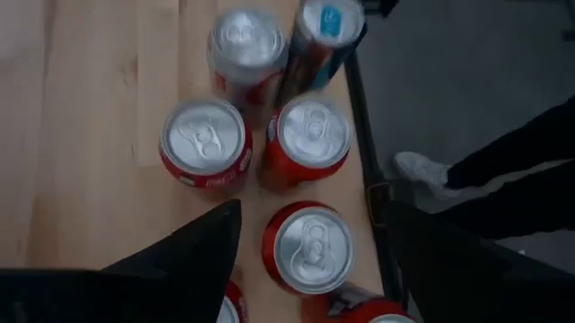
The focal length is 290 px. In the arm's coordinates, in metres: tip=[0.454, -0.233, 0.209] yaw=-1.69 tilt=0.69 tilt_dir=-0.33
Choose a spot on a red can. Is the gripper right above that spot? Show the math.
Red can: pixel (313, 249)
Where the gripper would land: (283, 233)
Error right in the picture ~ 0.019 m
Error up in the picture ~ -0.010 m
Picture right, in the arm's axes = (cos(yaw), sin(yaw)) = (cos(-1.69), sin(-1.69)) = (-0.119, -0.993)
Picture up, in the arm's axes = (-sin(yaw), cos(yaw)) = (0.993, -0.119)
Move = error right * picture right + error up * picture up = 0.019 * (-0.119, -0.993) + (-0.010) * (0.993, -0.119) = (-0.012, -0.018) m
New position = tip + move = (0.454, -0.233) + (-0.012, -0.018) = (0.442, -0.251) m
Length of the move = sqrt((-0.012)**2 + (-0.018)**2) = 0.022 m
Lined up (within 0.02 m)? 0.022 >= 0.02, so no
